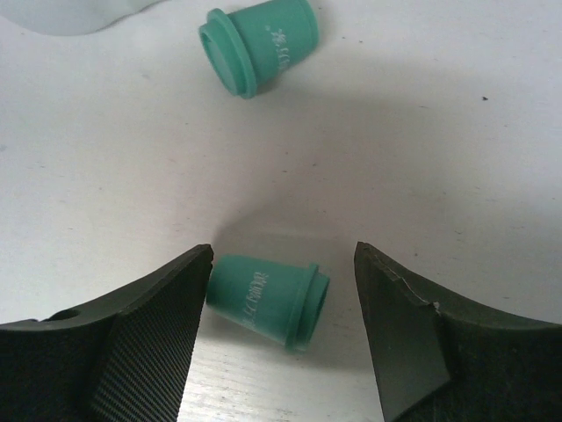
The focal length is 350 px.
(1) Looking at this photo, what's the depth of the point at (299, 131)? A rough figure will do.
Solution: Approximately 16 cm.
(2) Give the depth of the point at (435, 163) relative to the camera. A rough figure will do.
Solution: Depth: 16 cm.
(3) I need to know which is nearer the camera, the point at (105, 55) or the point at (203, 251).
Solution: The point at (203, 251), it seems.
